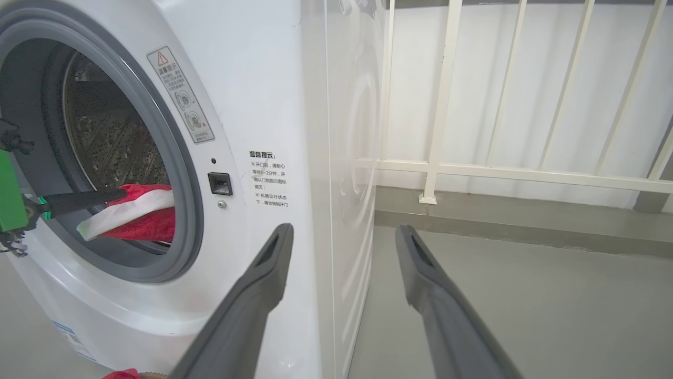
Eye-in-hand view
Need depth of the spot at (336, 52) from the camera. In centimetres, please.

~22.5 cm

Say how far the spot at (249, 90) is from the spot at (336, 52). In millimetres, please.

~90 mm

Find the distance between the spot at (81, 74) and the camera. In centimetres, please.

~39.7 cm

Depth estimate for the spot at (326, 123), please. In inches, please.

~8.9 in

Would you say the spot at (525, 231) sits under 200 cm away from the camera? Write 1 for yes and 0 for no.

1

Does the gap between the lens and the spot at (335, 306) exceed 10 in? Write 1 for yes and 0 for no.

1

